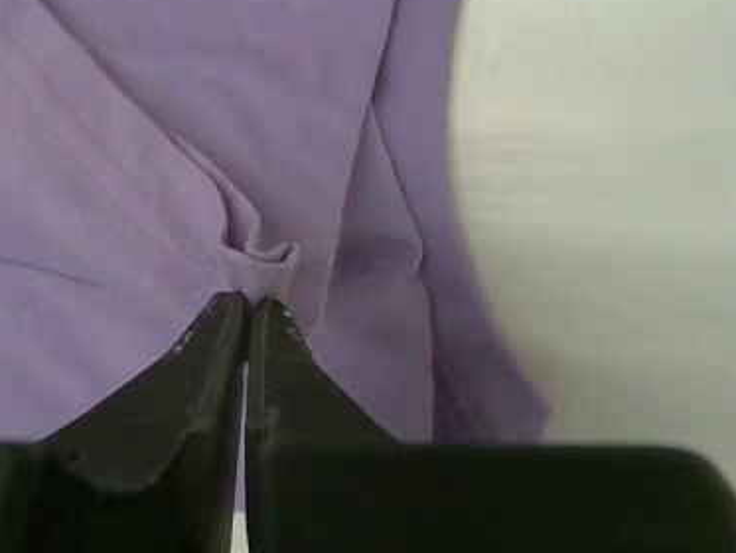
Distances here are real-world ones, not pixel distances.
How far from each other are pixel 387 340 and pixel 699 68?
0.10 meters

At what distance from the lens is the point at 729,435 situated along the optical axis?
0.23 meters

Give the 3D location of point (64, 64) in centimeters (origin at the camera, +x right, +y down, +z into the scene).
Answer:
(-8.4, -5.9, 20.4)

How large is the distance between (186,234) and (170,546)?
0.14m

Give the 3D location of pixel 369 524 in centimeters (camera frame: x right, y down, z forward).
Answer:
(0.0, 1.1, 3.4)

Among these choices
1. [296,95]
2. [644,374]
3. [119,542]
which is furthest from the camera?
[644,374]

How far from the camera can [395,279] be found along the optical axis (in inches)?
8.29

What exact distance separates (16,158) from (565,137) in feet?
0.50

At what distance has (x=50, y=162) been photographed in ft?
0.68

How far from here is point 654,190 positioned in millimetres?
213

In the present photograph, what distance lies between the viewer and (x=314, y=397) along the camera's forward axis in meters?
0.10

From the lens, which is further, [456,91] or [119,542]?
[456,91]

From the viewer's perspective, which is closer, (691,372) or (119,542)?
(119,542)

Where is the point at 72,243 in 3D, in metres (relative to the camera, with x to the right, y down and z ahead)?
(-0.085, -0.009, 0.214)

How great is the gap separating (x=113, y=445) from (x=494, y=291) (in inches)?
6.30

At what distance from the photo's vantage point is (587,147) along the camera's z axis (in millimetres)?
213

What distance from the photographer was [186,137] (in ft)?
0.67

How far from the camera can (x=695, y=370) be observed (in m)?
0.22

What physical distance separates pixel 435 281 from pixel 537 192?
37mm

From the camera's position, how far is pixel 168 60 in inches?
7.94

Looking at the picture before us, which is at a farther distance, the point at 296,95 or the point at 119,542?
the point at 296,95

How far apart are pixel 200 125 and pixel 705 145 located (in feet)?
0.43

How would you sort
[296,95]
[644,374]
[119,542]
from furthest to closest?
[644,374] → [296,95] → [119,542]
